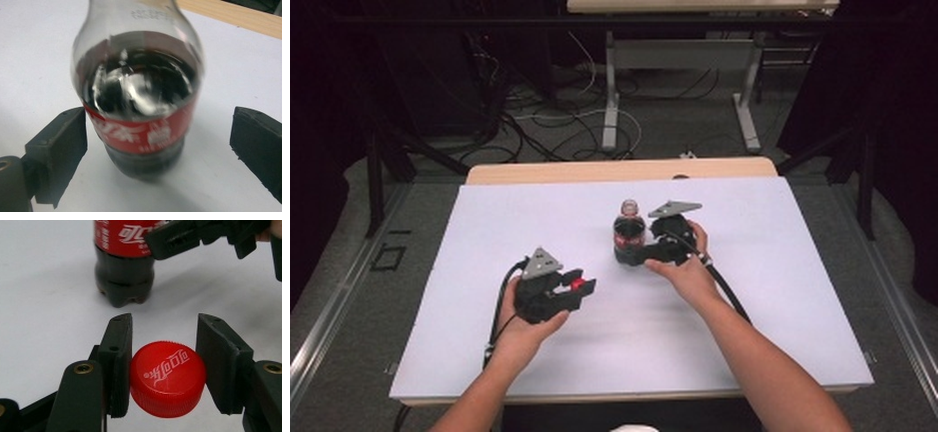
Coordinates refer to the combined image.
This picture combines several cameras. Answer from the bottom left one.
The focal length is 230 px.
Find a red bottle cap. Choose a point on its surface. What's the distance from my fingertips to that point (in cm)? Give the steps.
Where the fingertips would meet: pixel (168, 346), depth ≈ 11.4 cm
Red bottle cap: pixel (168, 379), depth ≈ 8.5 cm
Forward = object depth − fingertip depth = 8.5 − 11.4 = -2.9 cm
Right of the fingertips ≈ -0.2 cm
Down from the fingertips ≈ 1.0 cm
Straight-line distance = √(forward² + right² + down²) = √((-2.9)² + (-0.2)² + 1.0²) = 3.1 cm
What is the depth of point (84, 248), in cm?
30.1
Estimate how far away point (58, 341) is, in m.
0.21
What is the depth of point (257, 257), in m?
0.35
